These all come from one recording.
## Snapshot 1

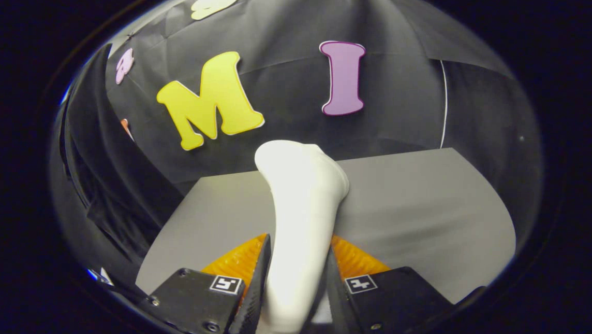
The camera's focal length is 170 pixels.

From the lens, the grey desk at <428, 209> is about five inches away.
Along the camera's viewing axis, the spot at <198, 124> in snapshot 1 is nineteen inches out.
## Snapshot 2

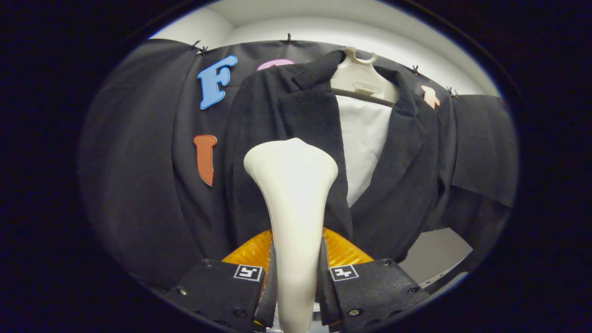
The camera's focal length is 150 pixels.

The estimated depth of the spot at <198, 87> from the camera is twenty inches.
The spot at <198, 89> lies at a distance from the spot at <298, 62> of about twenty inches.
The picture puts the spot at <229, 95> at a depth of twenty-one inches.
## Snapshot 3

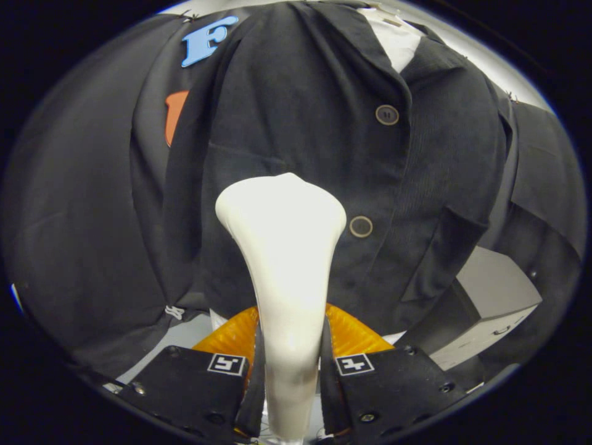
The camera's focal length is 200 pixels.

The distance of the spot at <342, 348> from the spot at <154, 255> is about forty-one inches.
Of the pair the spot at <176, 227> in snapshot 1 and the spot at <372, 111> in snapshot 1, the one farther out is the spot at <372, 111> in snapshot 1.
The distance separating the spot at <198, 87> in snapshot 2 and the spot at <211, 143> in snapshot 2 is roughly fifteen inches.
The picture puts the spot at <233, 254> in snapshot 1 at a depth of four inches.
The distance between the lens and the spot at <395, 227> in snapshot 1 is five inches.
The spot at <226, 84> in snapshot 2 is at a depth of twenty inches.
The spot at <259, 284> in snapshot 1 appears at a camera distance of three inches.
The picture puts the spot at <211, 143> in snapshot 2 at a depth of twenty-four inches.
